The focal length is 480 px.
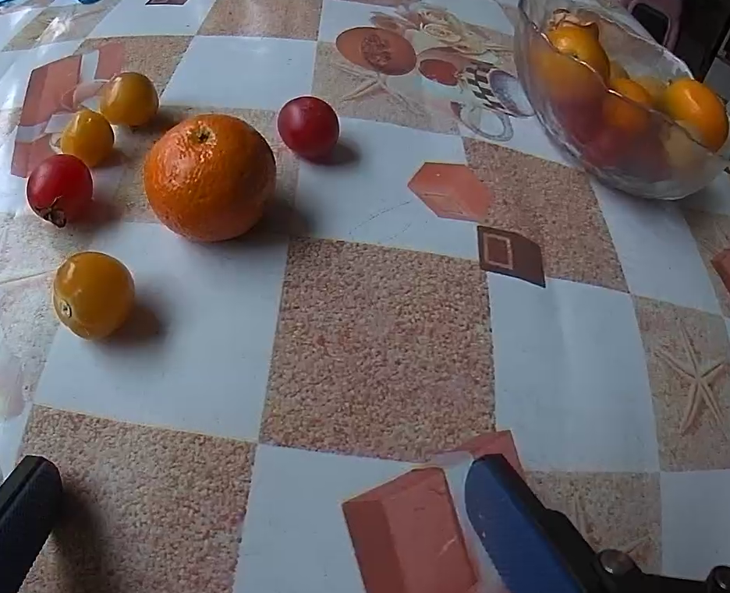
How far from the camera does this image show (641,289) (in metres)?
0.17

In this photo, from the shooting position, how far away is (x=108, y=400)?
0.361 ft

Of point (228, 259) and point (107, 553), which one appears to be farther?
point (228, 259)

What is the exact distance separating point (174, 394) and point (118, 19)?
236mm

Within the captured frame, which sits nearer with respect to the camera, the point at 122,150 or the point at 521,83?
the point at 122,150

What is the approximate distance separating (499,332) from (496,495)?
57 mm

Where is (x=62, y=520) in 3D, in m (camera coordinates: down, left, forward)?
(0.055, 0.072, 0.091)

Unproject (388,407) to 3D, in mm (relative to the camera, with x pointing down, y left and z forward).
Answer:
(29, -7, 124)

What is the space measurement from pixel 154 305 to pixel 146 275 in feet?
0.04

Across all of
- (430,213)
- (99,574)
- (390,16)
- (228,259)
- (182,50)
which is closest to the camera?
(99,574)

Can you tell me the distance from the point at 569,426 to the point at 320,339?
3.12 inches

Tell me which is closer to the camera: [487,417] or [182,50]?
[487,417]

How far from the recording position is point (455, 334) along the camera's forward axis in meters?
0.14

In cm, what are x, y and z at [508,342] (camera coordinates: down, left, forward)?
(1.3, -4.4, 14.2)

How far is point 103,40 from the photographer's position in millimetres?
205

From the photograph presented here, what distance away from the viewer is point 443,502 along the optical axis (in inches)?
4.46

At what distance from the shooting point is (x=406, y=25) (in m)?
0.25

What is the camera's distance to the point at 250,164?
125mm

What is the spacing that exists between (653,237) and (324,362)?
16.2 cm

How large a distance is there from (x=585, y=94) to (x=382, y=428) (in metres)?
0.15

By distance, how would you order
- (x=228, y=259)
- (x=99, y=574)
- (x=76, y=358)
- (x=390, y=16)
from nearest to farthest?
(x=99, y=574)
(x=76, y=358)
(x=228, y=259)
(x=390, y=16)

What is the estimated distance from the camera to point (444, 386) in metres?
0.13

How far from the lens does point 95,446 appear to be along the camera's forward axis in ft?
0.34
